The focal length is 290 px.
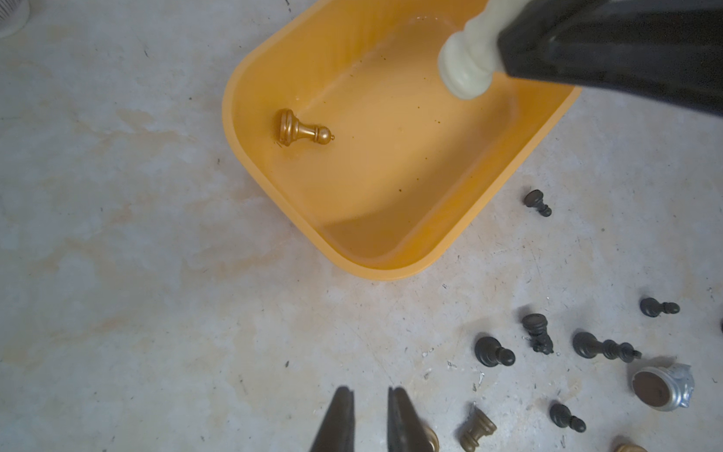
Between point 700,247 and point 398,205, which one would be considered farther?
point 700,247

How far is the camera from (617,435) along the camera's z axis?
0.756 feet

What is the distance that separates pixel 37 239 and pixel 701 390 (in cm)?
52.9

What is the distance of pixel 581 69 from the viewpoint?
0.261 ft

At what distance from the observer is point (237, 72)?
0.575 feet

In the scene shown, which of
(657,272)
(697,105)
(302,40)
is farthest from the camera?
(657,272)

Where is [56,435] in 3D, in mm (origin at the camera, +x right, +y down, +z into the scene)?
(-192, 123, 181)

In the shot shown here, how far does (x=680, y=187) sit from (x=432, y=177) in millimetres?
250

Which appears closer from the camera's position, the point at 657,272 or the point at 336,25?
the point at 336,25

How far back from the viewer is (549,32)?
0.07 meters

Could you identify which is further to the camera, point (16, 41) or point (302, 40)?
point (16, 41)

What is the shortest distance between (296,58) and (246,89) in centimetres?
4.5

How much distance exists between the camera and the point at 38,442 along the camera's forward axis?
0.18m

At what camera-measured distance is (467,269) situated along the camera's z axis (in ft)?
0.78

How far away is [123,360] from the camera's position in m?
0.19

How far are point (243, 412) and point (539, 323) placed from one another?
0.22m

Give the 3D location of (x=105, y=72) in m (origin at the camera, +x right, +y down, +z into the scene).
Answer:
(-0.203, -0.114, 0.230)

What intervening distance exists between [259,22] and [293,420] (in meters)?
0.30

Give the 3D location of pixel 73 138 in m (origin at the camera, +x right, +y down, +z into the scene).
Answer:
(-0.216, -0.061, 0.217)

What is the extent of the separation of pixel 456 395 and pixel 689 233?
26.8 centimetres

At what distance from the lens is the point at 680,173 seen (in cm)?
28.7

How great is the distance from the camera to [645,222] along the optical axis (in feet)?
0.89

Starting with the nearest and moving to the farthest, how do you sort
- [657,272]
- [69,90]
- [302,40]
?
[302,40] → [69,90] → [657,272]
